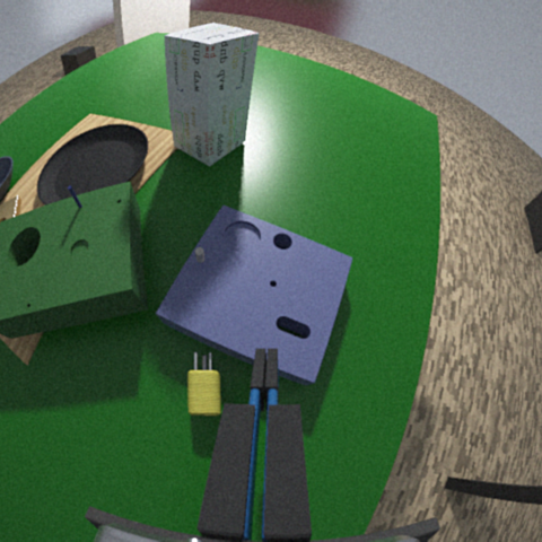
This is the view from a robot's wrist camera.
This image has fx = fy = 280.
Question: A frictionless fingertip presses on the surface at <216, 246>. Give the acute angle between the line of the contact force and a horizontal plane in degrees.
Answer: 90 degrees

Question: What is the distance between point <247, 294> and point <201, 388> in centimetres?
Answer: 9 centimeters

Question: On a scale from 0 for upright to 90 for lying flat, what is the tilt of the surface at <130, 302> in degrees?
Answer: 0 degrees

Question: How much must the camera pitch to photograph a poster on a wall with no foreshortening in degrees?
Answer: 62 degrees

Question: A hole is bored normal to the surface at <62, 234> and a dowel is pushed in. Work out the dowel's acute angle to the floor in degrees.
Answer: 90 degrees

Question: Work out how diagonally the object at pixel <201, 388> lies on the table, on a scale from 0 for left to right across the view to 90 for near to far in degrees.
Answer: 87 degrees

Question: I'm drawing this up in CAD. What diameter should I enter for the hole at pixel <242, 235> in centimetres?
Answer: 4 centimeters

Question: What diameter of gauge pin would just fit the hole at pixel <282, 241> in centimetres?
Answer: 2 centimeters

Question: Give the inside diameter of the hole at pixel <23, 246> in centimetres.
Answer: 5 centimeters

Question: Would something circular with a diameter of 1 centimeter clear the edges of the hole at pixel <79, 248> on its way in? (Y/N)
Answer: Y

